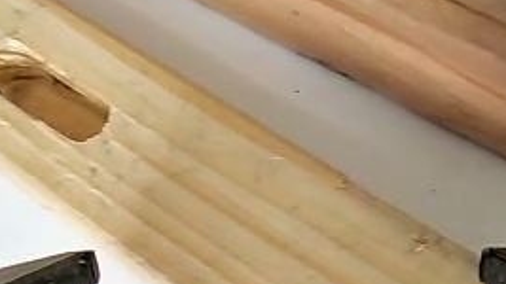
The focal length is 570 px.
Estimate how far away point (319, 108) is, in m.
0.135
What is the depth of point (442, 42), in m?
0.109
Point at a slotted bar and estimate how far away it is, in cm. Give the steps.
Pixel: (215, 213)
Edges: (97, 228), (202, 91)
Span in pixels = √((202 − 97)² + (228 − 91)²) = 173 px
True span ≈ 3.4 cm
Depth = focal length × true span / span in pixels = 570 × 3.4 / 173 = 11.2 cm
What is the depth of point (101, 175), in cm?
11.1
